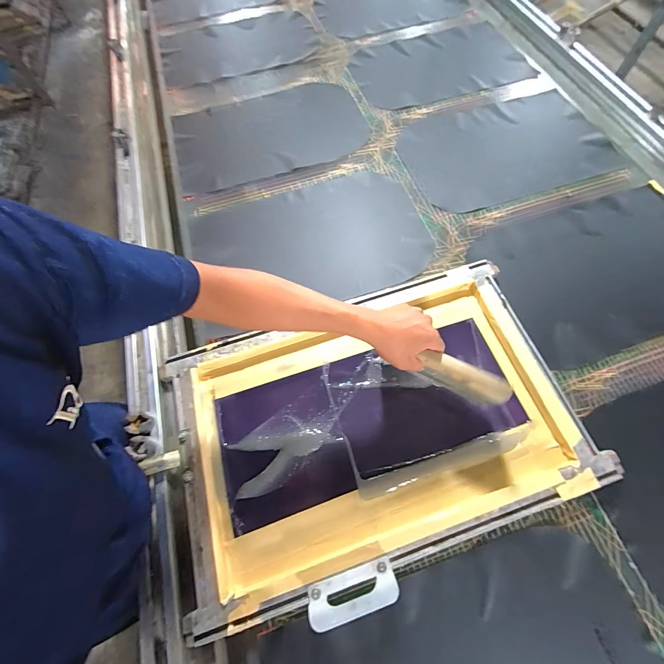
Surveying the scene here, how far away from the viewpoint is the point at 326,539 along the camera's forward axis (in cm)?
50.4

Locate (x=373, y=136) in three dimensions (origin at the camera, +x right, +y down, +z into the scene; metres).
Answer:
(0.114, -0.527, 0.850)

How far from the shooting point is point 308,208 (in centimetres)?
76.6

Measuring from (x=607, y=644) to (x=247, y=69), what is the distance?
1522mm

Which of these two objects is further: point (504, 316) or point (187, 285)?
point (504, 316)

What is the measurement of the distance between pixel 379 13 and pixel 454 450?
139.2 centimetres

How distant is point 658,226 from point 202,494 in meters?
1.073

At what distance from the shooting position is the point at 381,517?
50.7 centimetres

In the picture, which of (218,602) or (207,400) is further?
(207,400)

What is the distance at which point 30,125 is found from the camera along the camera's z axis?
6.003 ft

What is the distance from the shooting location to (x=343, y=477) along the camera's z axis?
1.753 feet

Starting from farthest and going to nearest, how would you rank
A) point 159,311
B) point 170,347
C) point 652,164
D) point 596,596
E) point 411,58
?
point 411,58
point 652,164
point 170,347
point 596,596
point 159,311

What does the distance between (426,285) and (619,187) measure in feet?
1.851

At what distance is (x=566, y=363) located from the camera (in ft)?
1.916

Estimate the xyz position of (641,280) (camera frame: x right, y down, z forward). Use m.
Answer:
(0.636, -0.106, 0.636)

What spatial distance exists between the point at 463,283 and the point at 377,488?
0.412 metres

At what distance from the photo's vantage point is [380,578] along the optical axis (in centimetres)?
44.6

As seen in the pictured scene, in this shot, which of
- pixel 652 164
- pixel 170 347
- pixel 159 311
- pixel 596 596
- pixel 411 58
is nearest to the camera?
pixel 159 311

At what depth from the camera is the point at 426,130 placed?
2.781 ft

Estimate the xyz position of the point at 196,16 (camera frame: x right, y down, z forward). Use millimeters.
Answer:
(-494, -1158, 1166)

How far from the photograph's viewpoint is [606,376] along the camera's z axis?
0.569 metres

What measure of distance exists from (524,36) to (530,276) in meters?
1.000

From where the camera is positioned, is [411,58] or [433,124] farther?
[411,58]
